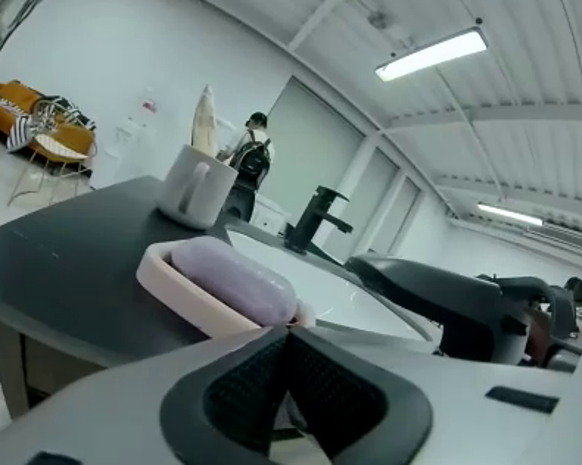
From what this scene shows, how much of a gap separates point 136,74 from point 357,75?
2.837 metres

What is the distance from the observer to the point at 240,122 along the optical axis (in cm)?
260.0

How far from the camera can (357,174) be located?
3437 mm

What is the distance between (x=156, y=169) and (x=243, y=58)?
5.933 ft

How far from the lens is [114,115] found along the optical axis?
1.970m

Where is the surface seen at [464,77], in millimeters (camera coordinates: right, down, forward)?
(1820, -1569, 1658)

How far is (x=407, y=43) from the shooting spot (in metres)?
1.585

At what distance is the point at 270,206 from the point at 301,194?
81.7cm

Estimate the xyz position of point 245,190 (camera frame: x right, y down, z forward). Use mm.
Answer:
(-442, -405, 2094)

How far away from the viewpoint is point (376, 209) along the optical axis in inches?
153.44

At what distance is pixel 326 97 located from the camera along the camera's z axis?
2.913 m

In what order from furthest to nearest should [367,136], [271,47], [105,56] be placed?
[367,136] > [271,47] > [105,56]

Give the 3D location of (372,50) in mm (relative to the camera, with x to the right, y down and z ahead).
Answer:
(953, -2071, 2018)

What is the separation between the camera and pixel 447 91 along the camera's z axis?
5.832 ft

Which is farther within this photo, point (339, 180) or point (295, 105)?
point (339, 180)

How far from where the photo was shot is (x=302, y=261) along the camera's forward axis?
1.812 ft

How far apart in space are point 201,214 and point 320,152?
3202 mm

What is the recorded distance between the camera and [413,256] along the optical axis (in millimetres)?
4439

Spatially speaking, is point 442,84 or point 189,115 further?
point 189,115

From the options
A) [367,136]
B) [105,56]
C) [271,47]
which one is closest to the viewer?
[105,56]

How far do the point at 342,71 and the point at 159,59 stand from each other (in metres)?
2.391

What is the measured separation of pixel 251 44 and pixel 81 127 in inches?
90.11

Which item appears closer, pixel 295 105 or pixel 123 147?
pixel 123 147
